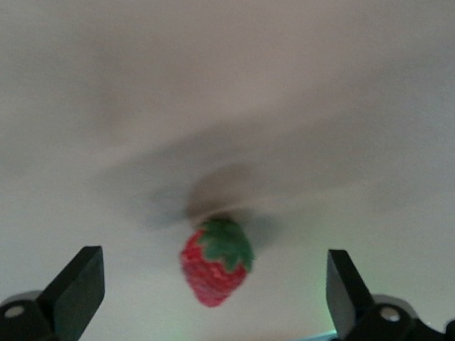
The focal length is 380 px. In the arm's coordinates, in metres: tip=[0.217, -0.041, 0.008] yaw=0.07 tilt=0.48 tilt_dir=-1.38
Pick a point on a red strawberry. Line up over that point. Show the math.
Red strawberry: pixel (216, 258)
Where the gripper would land: (218, 247)
Gap right in the picture ~ -0.001 m
Gap up in the picture ~ -0.003 m
Picture right, in the arm's axes = (cos(yaw), sin(yaw)) = (cos(0.07), sin(0.07)) = (0.998, 0.070)
Picture up, in the arm's axes = (-sin(yaw), cos(yaw)) = (-0.070, 0.998)
Move = gap right * picture right + gap up * picture up = -0.001 * (0.998, 0.070) + (-0.003) * (-0.070, 0.998) = (-0.001, -0.003) m
Target = tip + move = (0.217, -0.041) + (-0.001, -0.003) = (0.216, -0.044) m
Length of the move = sqrt((-0.001)**2 + (-0.003)**2) = 0.003 m
Lined up before moving (within 0.02 m)? 0.003 < 0.02, so yes
